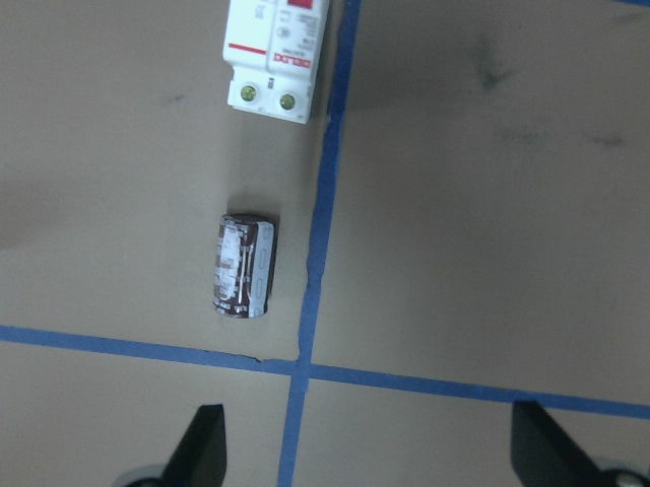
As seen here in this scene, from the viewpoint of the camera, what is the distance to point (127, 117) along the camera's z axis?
252 millimetres

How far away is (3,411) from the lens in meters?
0.290

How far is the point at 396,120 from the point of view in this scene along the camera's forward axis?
0.837ft

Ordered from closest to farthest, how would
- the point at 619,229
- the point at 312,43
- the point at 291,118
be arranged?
the point at 312,43 < the point at 291,118 < the point at 619,229

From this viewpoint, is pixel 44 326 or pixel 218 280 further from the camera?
pixel 44 326

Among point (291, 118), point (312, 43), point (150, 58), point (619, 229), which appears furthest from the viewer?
point (619, 229)

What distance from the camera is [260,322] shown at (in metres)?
0.280

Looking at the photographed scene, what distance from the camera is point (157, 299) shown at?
0.276 m

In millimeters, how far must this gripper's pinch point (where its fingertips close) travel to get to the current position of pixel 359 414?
144

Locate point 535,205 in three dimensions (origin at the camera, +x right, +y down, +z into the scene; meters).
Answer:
(0.117, -0.021, 0.267)

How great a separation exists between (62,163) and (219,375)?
0.495ft

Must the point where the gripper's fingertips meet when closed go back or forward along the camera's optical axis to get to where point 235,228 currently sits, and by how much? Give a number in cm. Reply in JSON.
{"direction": "forward", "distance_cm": 7.8}

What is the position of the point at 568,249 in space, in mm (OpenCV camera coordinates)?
(139, 4, 274)

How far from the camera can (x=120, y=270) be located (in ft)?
0.889

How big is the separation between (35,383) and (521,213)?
1.010ft

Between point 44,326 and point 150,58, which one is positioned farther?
point 44,326

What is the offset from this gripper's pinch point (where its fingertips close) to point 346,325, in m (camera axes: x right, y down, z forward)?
(-0.001, -0.009, 0.121)

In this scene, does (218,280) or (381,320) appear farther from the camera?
(381,320)

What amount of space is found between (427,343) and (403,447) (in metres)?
0.074

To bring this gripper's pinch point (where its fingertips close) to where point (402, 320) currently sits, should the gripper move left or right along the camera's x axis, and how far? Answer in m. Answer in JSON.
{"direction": "right", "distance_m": 0.032}

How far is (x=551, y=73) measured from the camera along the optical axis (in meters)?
0.251

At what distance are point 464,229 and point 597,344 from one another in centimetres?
11.3

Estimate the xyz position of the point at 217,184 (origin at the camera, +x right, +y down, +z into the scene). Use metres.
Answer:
(-0.062, -0.033, 0.261)

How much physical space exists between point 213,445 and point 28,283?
20.2 centimetres

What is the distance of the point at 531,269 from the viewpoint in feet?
0.906

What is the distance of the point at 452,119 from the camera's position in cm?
25.6

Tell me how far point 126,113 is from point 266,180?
8.2 cm
